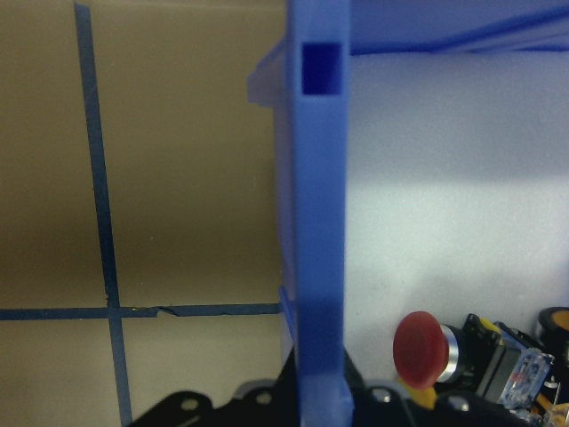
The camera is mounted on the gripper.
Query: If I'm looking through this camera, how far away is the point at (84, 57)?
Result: It's 11.2 inches away.
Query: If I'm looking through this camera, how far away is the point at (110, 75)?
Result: It's 11.4 inches away.
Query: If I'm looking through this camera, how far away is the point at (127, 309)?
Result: It's 13.4 inches away.
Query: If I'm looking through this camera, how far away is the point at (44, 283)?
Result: It's 12.8 inches away.
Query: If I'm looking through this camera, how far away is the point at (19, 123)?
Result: It's 11.5 inches away.
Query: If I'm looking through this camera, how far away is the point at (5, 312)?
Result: It's 13.0 inches away.
